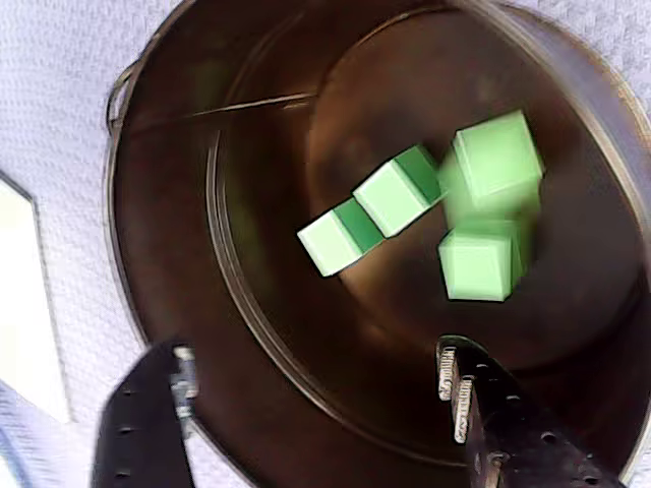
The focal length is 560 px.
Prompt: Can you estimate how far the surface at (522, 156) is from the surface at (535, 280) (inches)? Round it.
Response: Around 2 inches.

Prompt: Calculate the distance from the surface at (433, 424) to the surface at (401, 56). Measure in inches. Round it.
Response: Around 6 inches.

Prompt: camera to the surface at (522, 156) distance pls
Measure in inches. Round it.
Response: Around 7 inches.

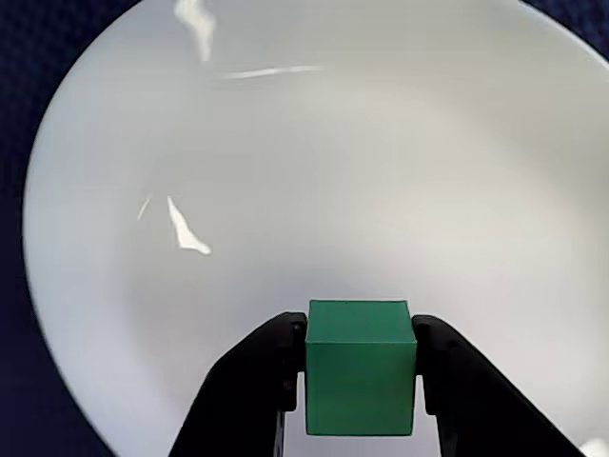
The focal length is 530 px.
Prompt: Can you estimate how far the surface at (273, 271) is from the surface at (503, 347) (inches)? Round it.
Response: Around 4 inches.

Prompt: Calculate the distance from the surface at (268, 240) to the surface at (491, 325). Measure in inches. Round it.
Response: Around 4 inches.

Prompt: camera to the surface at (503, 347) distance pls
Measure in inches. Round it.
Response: Around 7 inches.

